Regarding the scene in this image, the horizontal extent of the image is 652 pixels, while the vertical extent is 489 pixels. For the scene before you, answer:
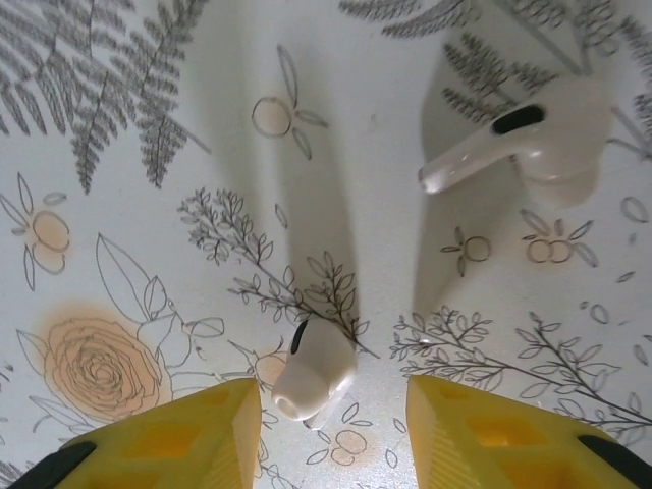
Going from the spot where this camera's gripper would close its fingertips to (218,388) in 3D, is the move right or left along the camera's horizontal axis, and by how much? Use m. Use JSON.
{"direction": "left", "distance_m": 0.025}

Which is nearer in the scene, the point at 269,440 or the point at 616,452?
the point at 616,452

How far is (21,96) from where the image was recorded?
3.59 inches

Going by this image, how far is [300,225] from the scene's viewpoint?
0.091 metres

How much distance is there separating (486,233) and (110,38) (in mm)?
90

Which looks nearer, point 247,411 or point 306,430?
point 247,411

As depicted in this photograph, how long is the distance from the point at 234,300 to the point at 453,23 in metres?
0.077

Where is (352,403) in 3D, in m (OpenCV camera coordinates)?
(0.006, 0.042, 0.105)

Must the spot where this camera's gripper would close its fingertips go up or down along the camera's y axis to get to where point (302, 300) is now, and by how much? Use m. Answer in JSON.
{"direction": "up", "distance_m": 0.022}

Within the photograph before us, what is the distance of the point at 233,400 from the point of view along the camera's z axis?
78 millimetres

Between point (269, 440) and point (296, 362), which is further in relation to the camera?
point (269, 440)

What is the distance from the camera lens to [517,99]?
7.5 centimetres

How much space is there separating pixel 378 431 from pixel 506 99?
87 mm

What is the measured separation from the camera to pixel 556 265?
8.5cm

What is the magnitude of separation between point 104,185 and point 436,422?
0.296 feet

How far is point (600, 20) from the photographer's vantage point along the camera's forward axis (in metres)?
0.069

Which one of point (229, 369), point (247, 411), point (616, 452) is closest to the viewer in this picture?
point (616, 452)

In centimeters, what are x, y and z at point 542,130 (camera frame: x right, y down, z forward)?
(3.4, -1.8, 6.3)

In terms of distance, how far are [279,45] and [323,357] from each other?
0.225 ft

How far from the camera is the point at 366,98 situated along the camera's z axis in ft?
0.261

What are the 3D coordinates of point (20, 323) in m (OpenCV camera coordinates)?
(-0.090, 0.023, 0.115)

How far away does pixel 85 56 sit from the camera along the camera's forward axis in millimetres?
86

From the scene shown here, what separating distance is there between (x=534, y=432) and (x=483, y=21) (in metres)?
0.073

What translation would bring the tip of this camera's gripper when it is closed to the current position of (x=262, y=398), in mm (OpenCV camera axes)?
(-20, 7, 16)

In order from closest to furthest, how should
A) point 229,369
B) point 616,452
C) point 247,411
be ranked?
point 616,452
point 247,411
point 229,369

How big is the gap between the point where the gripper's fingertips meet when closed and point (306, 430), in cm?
2.6

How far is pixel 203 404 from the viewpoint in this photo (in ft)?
0.251
